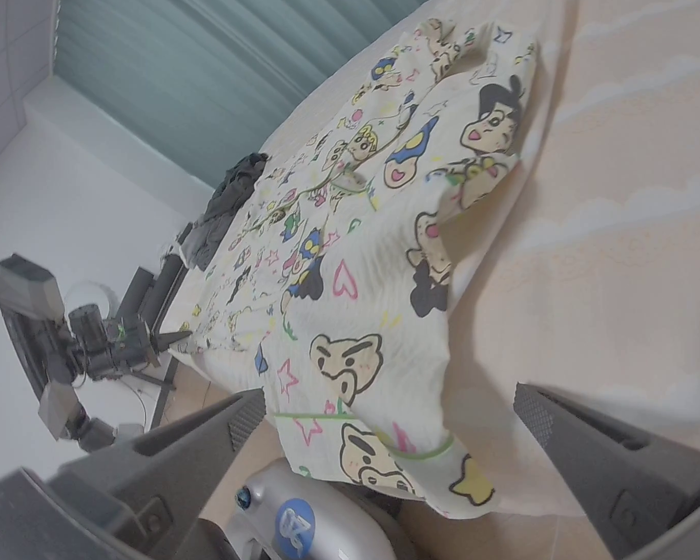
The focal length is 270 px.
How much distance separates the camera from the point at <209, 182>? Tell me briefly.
Its depth is about 101.6 in.
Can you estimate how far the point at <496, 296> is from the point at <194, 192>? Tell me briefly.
My estimate is 123.2 in.
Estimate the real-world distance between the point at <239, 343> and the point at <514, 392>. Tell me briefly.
About 11.5 in.
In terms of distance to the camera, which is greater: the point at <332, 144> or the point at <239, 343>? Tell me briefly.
It's the point at <332, 144>.
